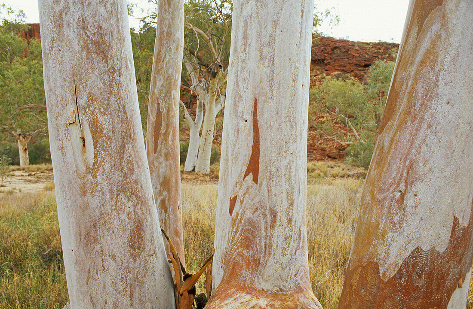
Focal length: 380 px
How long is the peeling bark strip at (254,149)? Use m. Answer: 0.3 meters
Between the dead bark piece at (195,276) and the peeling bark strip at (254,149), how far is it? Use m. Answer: 0.6 meters
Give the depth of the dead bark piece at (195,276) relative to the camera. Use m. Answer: 1.6 meters
